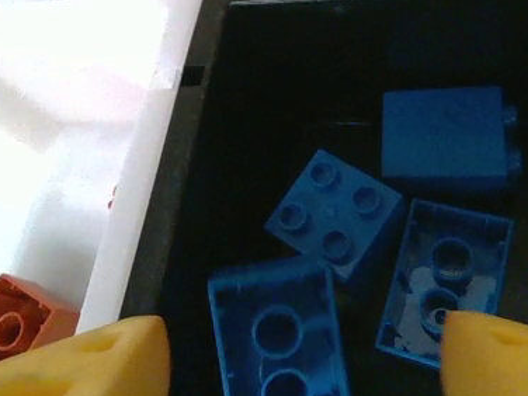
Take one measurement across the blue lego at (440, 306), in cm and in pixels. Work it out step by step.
True size ~ 4.7 cm
Endpoints: (426, 365), (465, 211)
Apparent size = sqrt((465 - 426)**2 + (365 - 211)**2) = 159 px
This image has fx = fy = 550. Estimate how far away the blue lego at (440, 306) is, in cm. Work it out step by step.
Depth = focal length * true size / apparent size = 550 * 4.7 / 159 = 16.3 cm
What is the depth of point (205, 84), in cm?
15.3
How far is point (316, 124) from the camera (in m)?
0.22
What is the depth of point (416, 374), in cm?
17.1
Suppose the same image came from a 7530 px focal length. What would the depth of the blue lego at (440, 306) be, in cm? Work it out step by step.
Depth = focal length * true size / apparent size = 7530 * 4.7 / 159 = 222.6 cm
